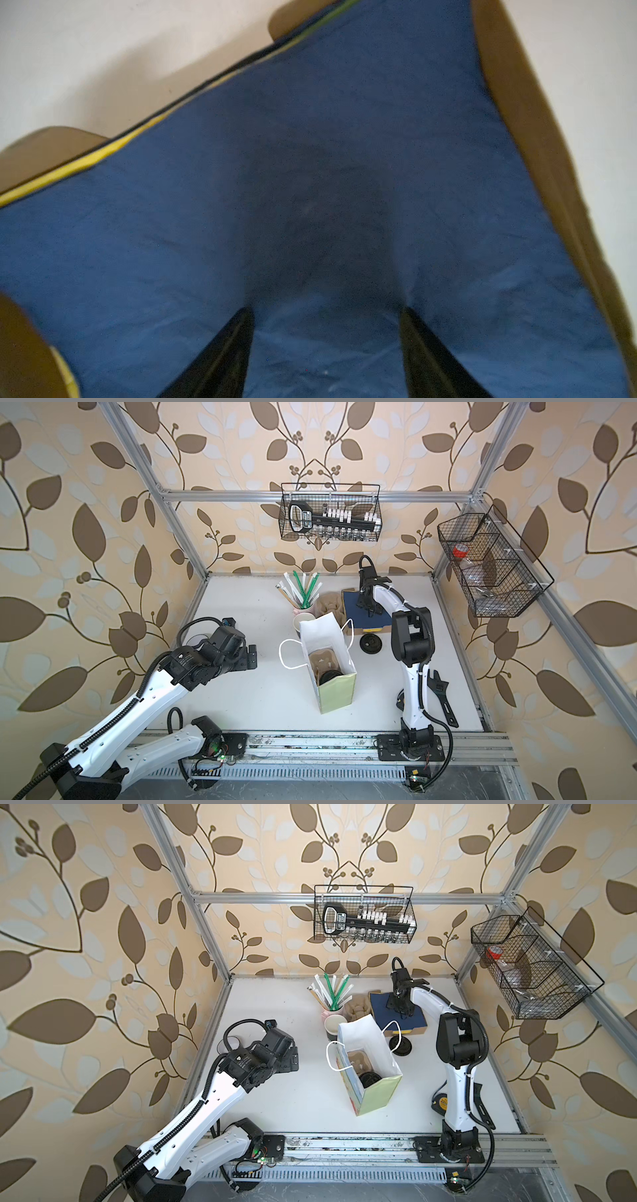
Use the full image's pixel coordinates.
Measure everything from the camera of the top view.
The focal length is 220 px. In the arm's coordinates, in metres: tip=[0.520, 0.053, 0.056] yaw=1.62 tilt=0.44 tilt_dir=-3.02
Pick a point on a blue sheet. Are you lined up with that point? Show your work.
Blue sheet: at (310, 138)
Where the gripper would land: (323, 320)
Error right in the image ≈ -0.005 m
Error up in the image ≈ 0.070 m
Image right, in the arm's axes = (cos(yaw), sin(yaw)) = (cos(1.62), sin(1.62)) = (-0.049, 0.999)
Image up, in the arm's axes = (-sin(yaw), cos(yaw)) = (-0.999, -0.049)
Move = error right × image right + error up × image up = -0.005 × (-0.049, 0.999) + 0.070 × (-0.999, -0.049) = (-0.070, -0.008) m
New position = tip + move = (0.520, 0.053) + (-0.070, -0.008) = (0.450, 0.045) m
Length of the move = √((-0.070)² + (-0.008)²) = 0.070 m
Lined up (within 0.02 m)? 0.070 ≥ 0.02, so no
